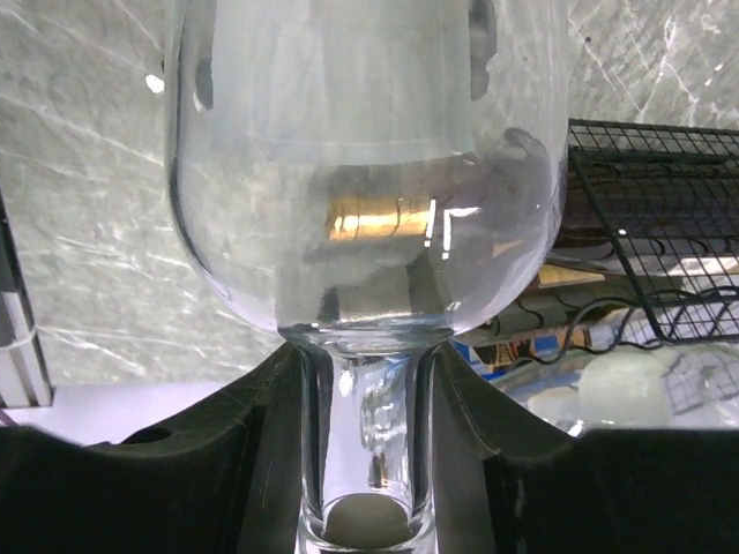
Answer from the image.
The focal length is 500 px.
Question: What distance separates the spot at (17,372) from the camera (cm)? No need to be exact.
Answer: 49 centimeters, roughly.

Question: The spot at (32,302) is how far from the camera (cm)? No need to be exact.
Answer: That's 39 centimeters.

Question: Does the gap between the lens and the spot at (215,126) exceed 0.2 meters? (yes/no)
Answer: no

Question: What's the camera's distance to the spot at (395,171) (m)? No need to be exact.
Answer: Its depth is about 0.10 meters.

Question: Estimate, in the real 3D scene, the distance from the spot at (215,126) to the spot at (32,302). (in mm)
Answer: I get 369 millimeters.

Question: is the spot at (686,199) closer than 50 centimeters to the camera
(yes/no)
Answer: yes

